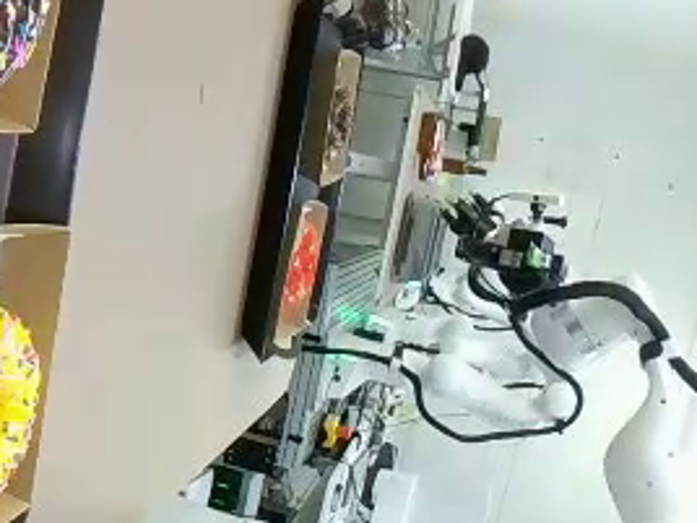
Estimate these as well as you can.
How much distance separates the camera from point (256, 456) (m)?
2.625
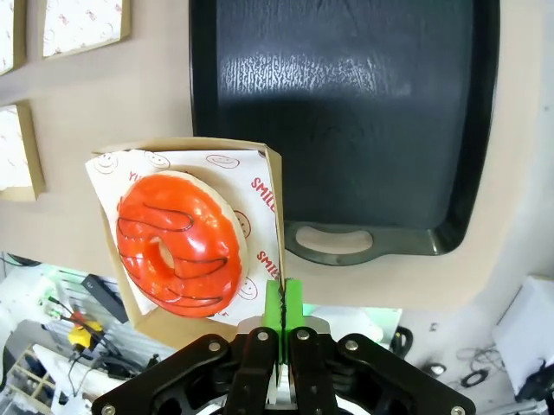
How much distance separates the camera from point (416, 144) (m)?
0.289
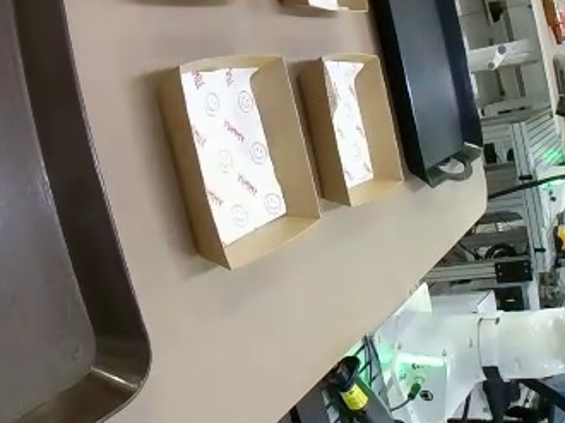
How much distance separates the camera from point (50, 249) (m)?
0.336
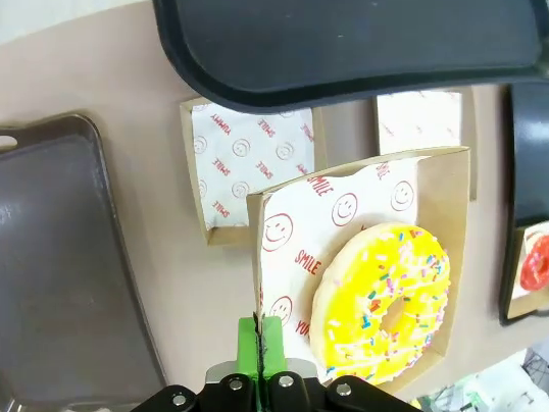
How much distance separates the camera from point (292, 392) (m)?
0.095
